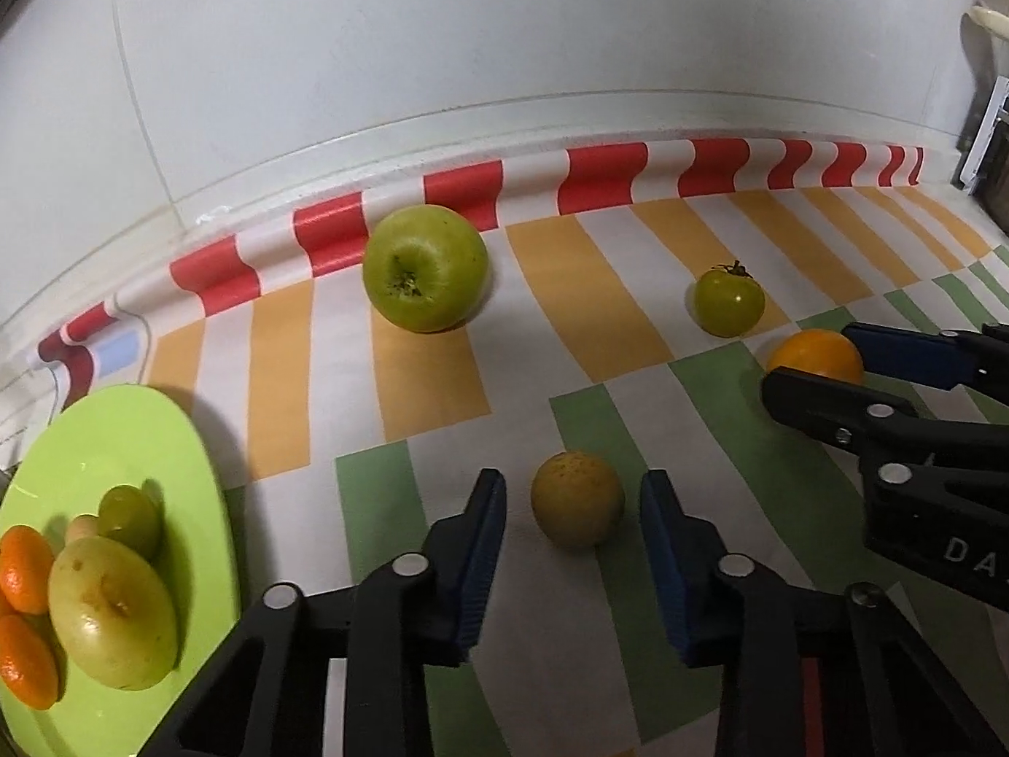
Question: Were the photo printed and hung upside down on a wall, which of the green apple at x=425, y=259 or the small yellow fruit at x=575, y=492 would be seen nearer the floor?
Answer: the green apple

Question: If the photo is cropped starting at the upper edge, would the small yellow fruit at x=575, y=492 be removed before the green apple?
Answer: no

